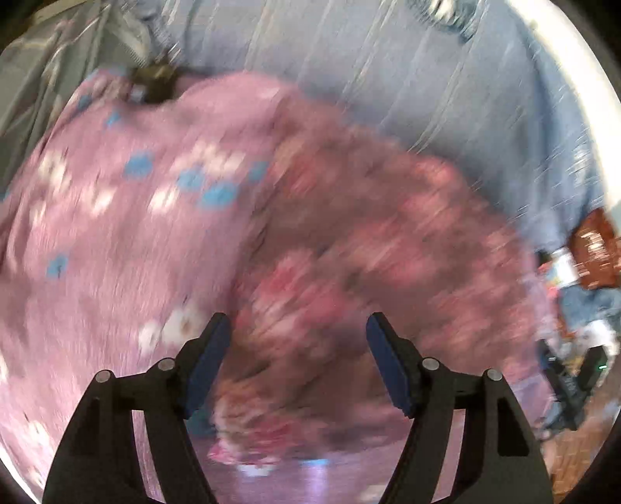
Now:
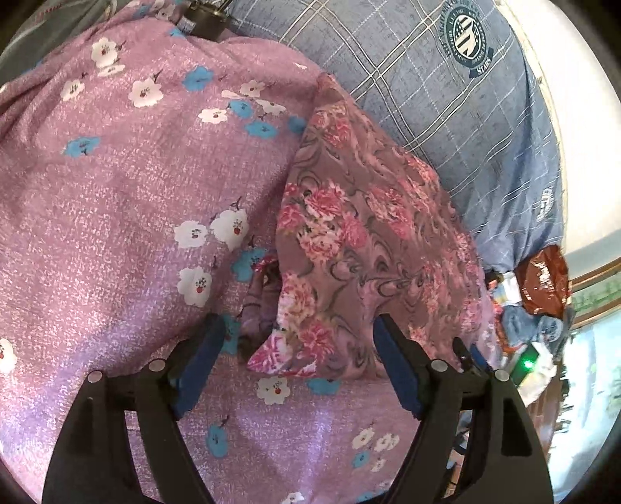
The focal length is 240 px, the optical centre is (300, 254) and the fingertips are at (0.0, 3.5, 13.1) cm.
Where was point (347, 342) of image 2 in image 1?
[319, 429]
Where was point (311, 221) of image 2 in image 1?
[257, 317]
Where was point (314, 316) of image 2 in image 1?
[268, 414]
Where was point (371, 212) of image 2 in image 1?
[351, 268]
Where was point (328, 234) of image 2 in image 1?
[280, 325]
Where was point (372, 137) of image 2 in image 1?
[358, 157]
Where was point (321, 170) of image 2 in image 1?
[271, 245]
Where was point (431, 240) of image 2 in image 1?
[450, 263]
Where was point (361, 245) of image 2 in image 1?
[336, 320]
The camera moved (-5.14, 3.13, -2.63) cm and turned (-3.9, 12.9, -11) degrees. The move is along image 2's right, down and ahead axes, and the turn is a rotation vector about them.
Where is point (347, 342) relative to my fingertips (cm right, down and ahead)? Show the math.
Match in image 1: (319, 429)
Lens distortion: large, but it has little effect on this depth
Without the rotation = (319, 429) rotated by (3.9, -12.9, 11) degrees = (234, 404)
Parallax in x = 234 − 347 = -113 px
Pixels from centre = 234 − 300 = -66 px
Depth = (focal length × move right − pixels from centre × move ahead) / parallax = (240 × (-5.14) − (-66) × (-2.63)) / (-113) = (-1233.6 − 173.58) / (-113) = -1407.18 / (-113) = 12.5 cm
Right of the camera ≈ 2.6 cm
Down from the camera ≈ 4.9 cm
From the fingertips = (right, down, depth) − fingertips = (2.6, 4.9, 12.5) − (0.0, 3.5, 13.1) = (2.6, 1.4, -0.6) cm
Between the fingers? maybe
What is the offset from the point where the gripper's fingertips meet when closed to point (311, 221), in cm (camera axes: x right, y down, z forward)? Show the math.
Match in image 1: (257, 317)
Lens distortion: small
Without the rotation = (257, 317) rotated by (3.9, -12.9, 11) degrees = (189, 289)
Parallax in x = 189 − 311 = -122 px
Pixels from centre = 189 − 300 = -111 px
Depth = (focal length × move right − pixels from centre × move ahead) / parallax = (240 × (-5.14) − (-111) × (-2.63)) / (-122) = (-1233.6 − 291.93) / (-122) = -1525.53 / (-122) = 12.5 cm
Right of the camera = (x − centre x) × depth / focal length = (311 − 300) × 12.5 / 240 = 0.6 cm
Down from the camera = (y − centre y) × depth / focal length = (221 − 254) × 12.5 / 240 = -1.7 cm
From the fingertips = (right, down, depth) − fingertips = (0.6, -1.7, 12.5) − (0.0, 3.5, 13.1) = (0.6, -5.2, -0.6) cm
Between the fingers? no
